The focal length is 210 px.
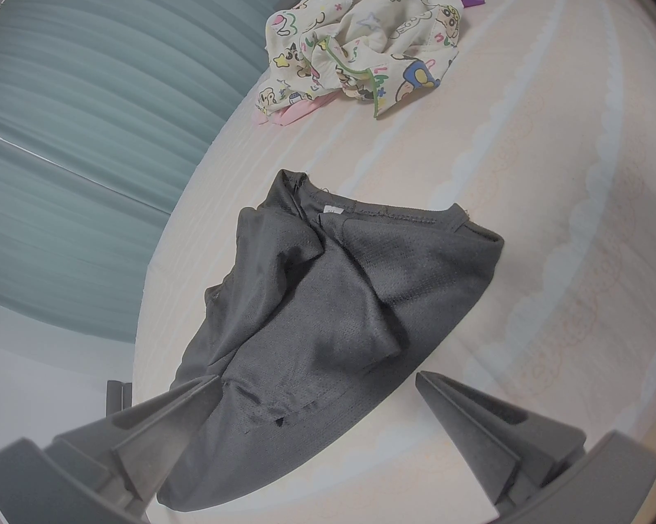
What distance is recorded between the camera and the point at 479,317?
0.084 m

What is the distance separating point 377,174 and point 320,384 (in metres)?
0.155

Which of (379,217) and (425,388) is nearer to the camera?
(425,388)

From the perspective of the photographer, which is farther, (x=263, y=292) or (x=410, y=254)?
(x=263, y=292)

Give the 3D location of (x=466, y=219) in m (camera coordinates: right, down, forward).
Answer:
(0.071, -0.022, 0.098)

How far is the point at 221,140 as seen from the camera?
2.524ft

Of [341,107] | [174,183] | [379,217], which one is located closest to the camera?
[379,217]

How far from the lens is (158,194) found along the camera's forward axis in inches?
48.72

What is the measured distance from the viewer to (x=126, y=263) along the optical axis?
4.466 ft

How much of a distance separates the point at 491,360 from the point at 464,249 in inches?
1.93

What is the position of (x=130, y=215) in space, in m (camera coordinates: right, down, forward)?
(-1.465, -0.367, 1.198)

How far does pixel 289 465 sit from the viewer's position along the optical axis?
105mm

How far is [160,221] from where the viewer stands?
1.346 m

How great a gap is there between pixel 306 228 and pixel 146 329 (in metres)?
0.872

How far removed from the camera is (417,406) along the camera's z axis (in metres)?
0.084

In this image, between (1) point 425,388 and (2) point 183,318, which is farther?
(2) point 183,318

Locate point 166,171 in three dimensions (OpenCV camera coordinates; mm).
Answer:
(-1113, -649, 1188)

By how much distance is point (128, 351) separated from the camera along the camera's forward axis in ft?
5.532

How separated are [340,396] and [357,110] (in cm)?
26.7

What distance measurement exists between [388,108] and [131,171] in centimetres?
170.8

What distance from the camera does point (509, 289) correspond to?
80 mm

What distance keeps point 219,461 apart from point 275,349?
0.144 m

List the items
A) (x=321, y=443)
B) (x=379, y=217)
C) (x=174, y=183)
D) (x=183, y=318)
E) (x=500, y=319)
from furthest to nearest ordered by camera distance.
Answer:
1. (x=174, y=183)
2. (x=183, y=318)
3. (x=379, y=217)
4. (x=321, y=443)
5. (x=500, y=319)
